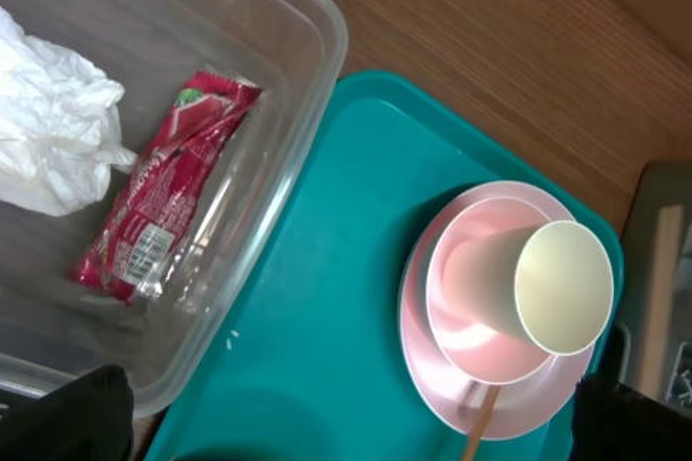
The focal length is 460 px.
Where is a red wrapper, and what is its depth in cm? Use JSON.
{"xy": [151, 212], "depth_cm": 24.3}
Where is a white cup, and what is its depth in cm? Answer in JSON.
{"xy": [526, 275], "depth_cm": 25.1}
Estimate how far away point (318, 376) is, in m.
0.297
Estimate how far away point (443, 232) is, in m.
0.280
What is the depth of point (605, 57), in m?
0.416
